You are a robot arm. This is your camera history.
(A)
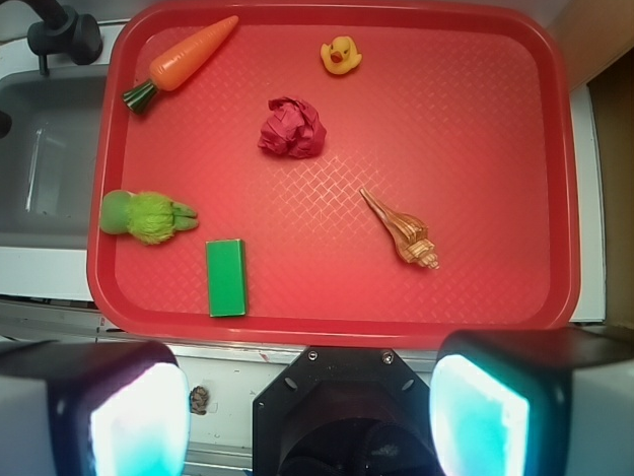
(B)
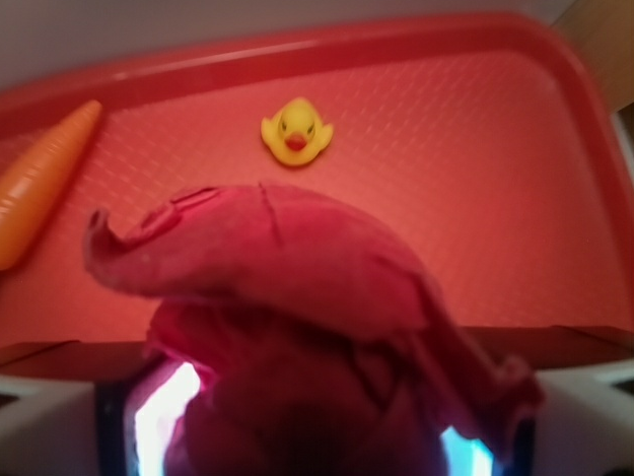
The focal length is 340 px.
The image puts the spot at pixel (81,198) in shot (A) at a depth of 0.293 metres.
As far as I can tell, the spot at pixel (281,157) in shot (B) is 0.169 metres from the camera.
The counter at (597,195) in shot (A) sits 0.299 metres from the camera.
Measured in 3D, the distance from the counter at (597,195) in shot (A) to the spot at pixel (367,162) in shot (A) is 0.217 metres.
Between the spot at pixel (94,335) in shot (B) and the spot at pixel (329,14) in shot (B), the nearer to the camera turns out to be the spot at pixel (94,335) in shot (B).
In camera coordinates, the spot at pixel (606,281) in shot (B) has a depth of 0.199 metres.
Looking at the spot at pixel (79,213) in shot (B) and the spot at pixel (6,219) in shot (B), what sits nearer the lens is the spot at pixel (6,219) in shot (B).
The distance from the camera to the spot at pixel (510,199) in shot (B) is 0.197 metres.
